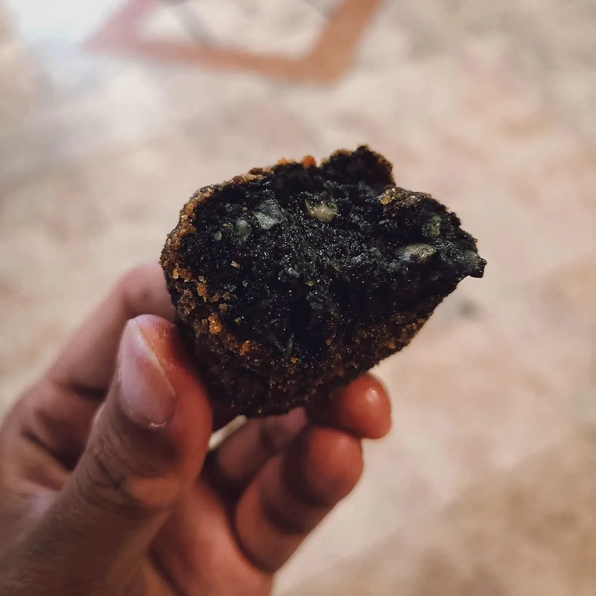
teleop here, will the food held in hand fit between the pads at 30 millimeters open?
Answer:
no
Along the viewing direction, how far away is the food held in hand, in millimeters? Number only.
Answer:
154
